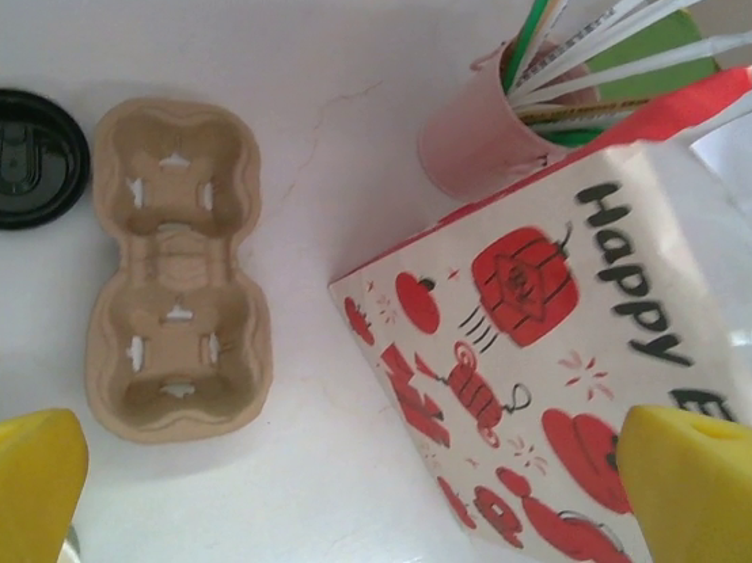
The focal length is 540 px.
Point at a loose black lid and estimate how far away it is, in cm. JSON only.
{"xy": [6, 156], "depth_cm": 33.7}
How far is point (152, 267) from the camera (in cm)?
32.2
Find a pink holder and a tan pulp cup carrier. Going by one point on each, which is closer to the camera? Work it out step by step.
Pink holder: at (477, 136), depth ≈ 39.8 cm
Tan pulp cup carrier: at (179, 270), depth ≈ 32.1 cm
Compare the depths: 32.1 < 39.8
Closer: tan pulp cup carrier
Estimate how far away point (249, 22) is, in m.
0.44
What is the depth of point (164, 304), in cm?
34.2
